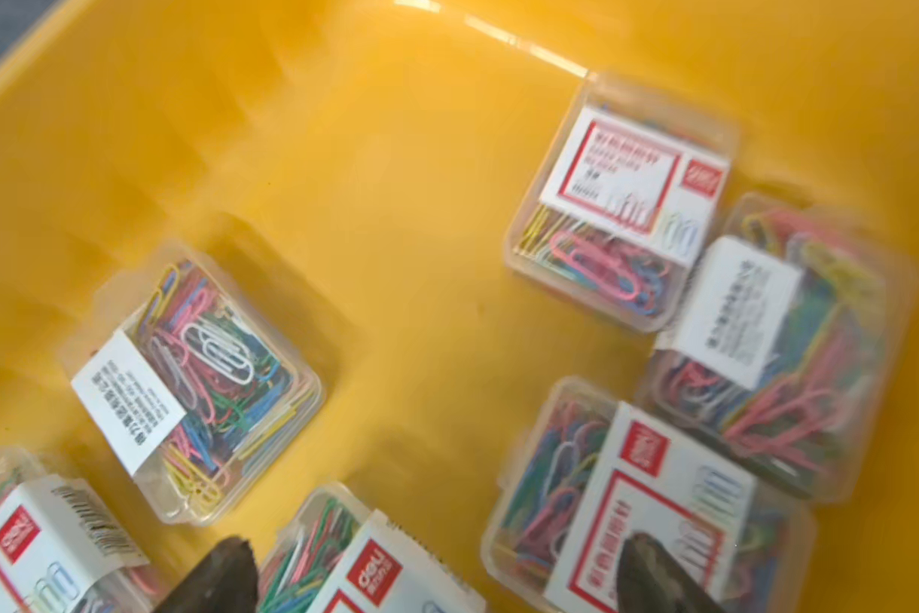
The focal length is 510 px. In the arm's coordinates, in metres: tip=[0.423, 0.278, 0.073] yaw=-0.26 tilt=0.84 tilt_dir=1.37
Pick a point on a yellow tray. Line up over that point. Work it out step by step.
Yellow tray: at (297, 82)
Where the gripper would land: (451, 534)
Offset right in the image ≈ -0.060 m
Offset up in the image ≈ 0.149 m
Image right, in the arm's axes = (cos(yaw), sin(yaw)) = (cos(-0.26), sin(-0.26)) = (0.966, -0.257)
Image up, in the arm's axes = (-sin(yaw), cos(yaw)) = (0.257, 0.966)
Move = offset right · image right + offset up · image up = -0.060 · (0.966, -0.257) + 0.149 · (0.257, 0.966) = (-0.020, 0.159) m
Goal = tip + move = (0.423, 0.278) + (-0.020, 0.159) = (0.403, 0.437) m
Distance to move = √((-0.020)² + 0.159²) = 0.160 m
Lined up before the move (within 0.02 m)? 0.160 ≥ 0.02, so no
